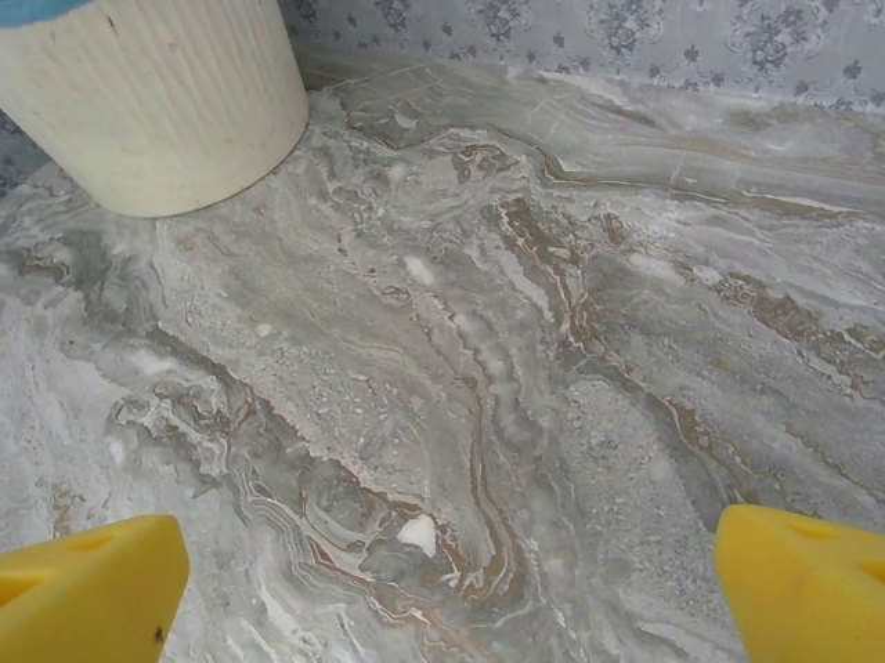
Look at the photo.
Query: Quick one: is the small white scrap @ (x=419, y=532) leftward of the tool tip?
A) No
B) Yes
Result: B
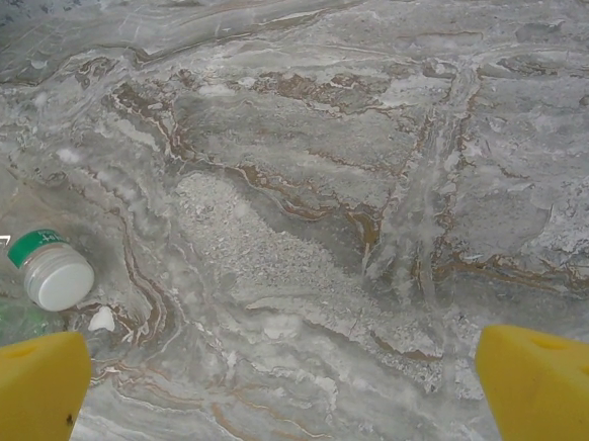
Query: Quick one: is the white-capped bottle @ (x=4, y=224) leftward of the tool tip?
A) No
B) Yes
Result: B
